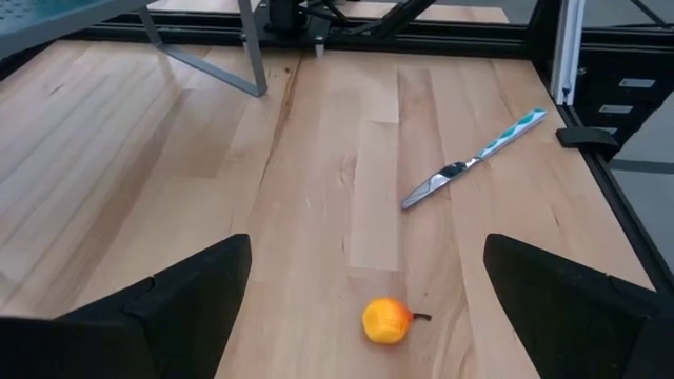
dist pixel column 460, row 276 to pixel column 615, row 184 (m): 0.204
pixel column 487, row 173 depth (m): 0.344
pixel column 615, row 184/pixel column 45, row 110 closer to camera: pixel column 615, row 184
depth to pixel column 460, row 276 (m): 0.270
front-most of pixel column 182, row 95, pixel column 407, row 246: pixel column 407, row 246
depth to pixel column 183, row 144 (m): 0.368
